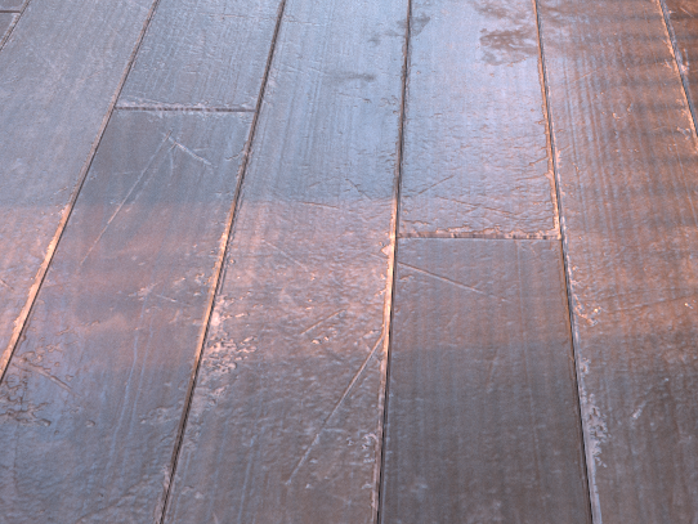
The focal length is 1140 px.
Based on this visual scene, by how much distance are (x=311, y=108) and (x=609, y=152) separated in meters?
0.66

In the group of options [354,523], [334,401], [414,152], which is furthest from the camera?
[414,152]

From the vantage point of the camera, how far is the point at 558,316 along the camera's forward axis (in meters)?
2.04

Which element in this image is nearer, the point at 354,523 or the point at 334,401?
the point at 354,523

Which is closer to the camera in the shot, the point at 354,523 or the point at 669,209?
the point at 354,523

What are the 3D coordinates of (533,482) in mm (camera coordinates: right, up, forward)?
(286, -338, 1792)

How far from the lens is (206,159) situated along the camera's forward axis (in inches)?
94.9

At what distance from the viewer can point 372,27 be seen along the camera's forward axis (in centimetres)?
277

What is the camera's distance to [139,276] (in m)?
2.16

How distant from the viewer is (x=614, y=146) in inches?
94.1

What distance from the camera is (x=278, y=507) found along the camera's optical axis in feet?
5.86

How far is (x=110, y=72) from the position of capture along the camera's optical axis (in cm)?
266

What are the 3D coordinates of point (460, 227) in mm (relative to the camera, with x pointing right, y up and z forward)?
(217, 67, 2222)

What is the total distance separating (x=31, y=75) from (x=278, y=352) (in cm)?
106

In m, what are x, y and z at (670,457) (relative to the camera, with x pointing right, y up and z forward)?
(0.51, -0.31, 1.81)

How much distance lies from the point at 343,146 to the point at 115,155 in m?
0.48

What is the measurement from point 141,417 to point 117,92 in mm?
949

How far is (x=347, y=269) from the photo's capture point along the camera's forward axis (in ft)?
7.05

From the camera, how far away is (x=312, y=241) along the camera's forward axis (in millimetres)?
2212

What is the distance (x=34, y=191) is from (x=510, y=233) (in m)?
0.96

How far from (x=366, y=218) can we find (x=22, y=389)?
697 millimetres

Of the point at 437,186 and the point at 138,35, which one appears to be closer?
the point at 437,186

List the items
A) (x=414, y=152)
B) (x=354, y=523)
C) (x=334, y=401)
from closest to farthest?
(x=354, y=523)
(x=334, y=401)
(x=414, y=152)
